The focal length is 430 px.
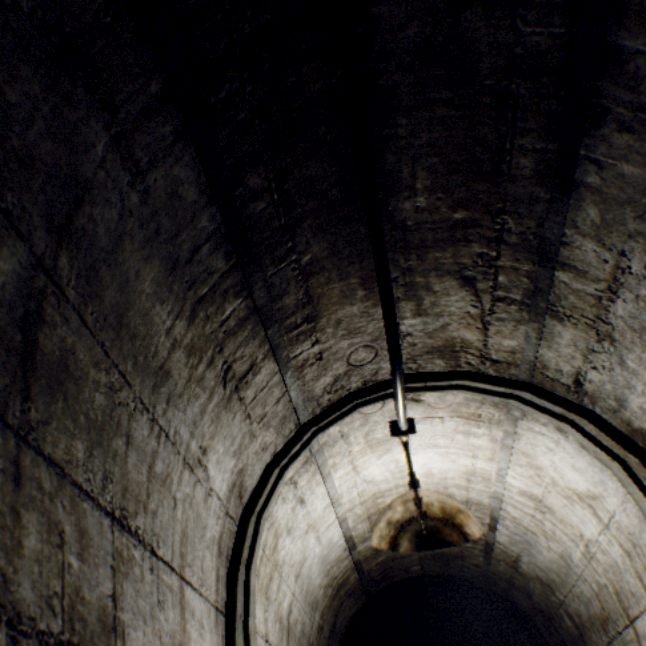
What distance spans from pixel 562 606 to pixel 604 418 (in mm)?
1807

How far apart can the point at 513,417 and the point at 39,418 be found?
5.47 feet

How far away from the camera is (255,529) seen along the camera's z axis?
162 cm

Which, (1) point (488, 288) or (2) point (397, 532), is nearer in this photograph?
(1) point (488, 288)

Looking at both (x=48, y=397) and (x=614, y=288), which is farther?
(x=614, y=288)

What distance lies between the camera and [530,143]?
3.69 ft

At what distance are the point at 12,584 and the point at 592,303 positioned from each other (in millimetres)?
1581

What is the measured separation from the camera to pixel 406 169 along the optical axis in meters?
1.20

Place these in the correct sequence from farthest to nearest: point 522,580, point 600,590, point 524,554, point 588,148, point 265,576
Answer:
point 522,580
point 524,554
point 600,590
point 265,576
point 588,148

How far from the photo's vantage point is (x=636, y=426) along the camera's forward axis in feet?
4.94

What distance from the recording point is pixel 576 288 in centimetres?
133

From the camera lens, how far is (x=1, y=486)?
0.70 m

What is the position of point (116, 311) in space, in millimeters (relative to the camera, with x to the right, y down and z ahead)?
(-498, -27, 992)

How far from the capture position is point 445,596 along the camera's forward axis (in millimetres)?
4910

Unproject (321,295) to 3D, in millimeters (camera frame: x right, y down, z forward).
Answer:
(-9, -86, 1391)

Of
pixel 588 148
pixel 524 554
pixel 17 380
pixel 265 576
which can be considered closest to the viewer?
pixel 17 380

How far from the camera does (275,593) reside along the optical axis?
1.99 m

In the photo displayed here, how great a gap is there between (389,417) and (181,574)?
1.07 metres

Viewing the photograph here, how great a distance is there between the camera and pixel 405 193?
124 centimetres

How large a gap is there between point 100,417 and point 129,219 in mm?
471

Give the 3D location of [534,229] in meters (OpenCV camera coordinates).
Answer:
(0.59, -0.25, 1.27)

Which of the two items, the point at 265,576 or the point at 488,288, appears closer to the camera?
the point at 488,288

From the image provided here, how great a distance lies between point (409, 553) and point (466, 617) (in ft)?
8.44
